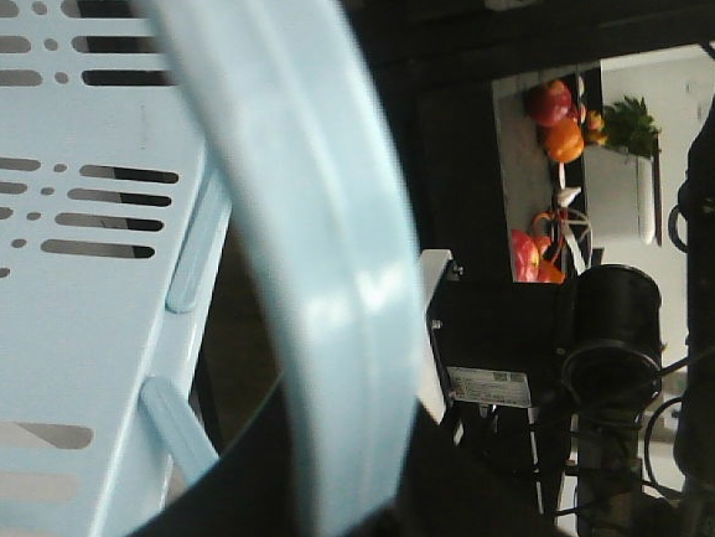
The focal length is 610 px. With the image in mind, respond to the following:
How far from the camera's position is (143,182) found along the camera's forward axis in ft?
0.850

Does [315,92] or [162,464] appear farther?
[162,464]

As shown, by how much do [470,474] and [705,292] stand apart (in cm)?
36.6

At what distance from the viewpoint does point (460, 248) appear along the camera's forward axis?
2.909ft

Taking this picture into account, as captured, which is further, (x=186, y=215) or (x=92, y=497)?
(x=186, y=215)

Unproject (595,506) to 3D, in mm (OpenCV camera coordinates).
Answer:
(174, 174, 463)

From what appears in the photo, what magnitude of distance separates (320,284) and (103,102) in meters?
0.261

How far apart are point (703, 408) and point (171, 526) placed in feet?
1.380

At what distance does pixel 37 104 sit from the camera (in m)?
0.274

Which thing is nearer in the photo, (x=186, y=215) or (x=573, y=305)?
(x=186, y=215)

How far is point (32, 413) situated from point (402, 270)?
0.183 m

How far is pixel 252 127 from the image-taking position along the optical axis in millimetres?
52

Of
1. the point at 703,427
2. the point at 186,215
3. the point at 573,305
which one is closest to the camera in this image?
the point at 186,215

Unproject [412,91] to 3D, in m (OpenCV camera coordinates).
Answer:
(0.077, -0.250, 0.857)

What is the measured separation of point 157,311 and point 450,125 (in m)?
0.681

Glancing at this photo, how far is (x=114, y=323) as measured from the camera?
215mm

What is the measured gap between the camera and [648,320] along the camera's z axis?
0.471 m

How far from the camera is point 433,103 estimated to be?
830mm

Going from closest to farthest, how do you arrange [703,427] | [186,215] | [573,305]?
[186,215] < [703,427] < [573,305]

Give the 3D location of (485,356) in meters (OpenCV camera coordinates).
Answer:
(0.112, 0.078, 0.545)

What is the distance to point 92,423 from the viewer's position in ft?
0.629

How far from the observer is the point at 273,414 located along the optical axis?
7.9 centimetres

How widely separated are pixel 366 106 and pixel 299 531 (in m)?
0.045
